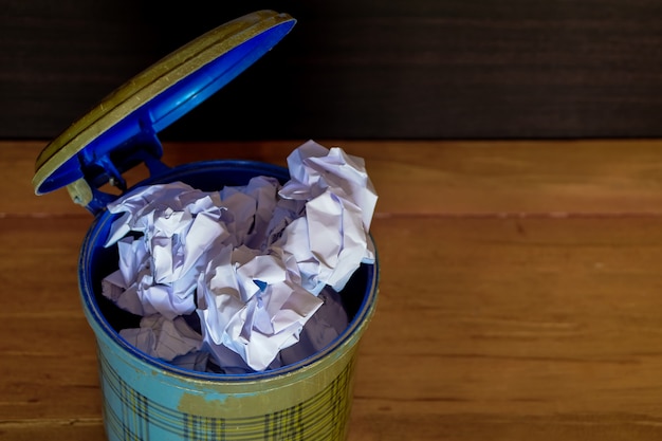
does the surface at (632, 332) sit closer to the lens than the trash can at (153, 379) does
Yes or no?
No.
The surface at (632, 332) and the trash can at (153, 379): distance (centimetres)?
39.4 centimetres.
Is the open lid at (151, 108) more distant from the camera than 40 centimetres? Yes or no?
Yes.
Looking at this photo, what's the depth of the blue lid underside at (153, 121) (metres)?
0.830 metres.
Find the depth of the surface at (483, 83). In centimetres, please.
106.6 centimetres.
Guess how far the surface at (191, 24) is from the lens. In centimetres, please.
99.2 centimetres.
